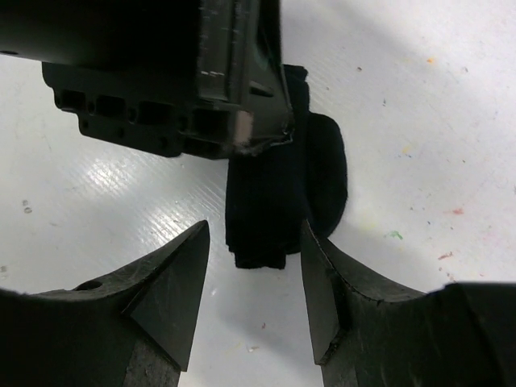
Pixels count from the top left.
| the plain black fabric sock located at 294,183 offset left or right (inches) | right 0.8 |
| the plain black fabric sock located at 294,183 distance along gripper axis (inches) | 1.1 |
